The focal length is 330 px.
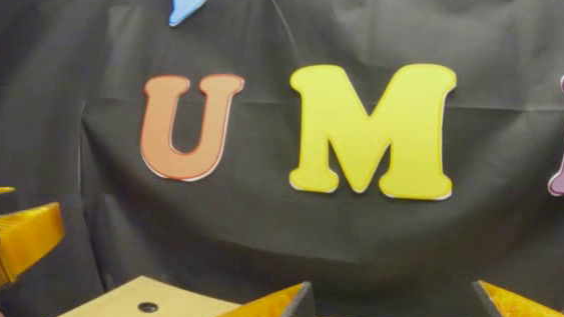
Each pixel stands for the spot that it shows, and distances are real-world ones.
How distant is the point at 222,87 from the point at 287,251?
458mm

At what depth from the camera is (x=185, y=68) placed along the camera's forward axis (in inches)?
32.14

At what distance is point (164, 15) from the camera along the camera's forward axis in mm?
874

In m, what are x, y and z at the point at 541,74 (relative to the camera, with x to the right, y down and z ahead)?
(0.493, -0.193, 0.458)

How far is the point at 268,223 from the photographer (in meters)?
0.732

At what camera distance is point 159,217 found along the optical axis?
2.776 ft

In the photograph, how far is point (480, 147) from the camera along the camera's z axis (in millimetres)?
531

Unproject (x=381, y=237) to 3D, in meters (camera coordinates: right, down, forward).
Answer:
(0.199, 0.190, 0.633)

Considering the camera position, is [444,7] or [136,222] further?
[136,222]

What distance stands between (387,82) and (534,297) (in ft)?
2.204

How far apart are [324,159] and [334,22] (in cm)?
33.9

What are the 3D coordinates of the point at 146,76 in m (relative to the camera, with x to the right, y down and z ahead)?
(-0.423, -0.257, 0.873)

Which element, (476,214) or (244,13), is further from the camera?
(244,13)

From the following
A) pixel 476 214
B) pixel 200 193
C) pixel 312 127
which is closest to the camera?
pixel 476 214

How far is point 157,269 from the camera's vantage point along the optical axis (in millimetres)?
886

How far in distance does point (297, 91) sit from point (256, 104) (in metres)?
0.103

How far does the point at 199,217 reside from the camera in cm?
79.2

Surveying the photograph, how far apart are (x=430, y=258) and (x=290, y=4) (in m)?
0.732

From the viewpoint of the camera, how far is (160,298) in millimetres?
701

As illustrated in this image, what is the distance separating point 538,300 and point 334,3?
93.8 cm

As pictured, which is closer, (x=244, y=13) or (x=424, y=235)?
(x=424, y=235)

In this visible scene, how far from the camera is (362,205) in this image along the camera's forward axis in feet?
2.125

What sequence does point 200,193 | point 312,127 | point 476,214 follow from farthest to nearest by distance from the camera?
point 200,193, point 312,127, point 476,214
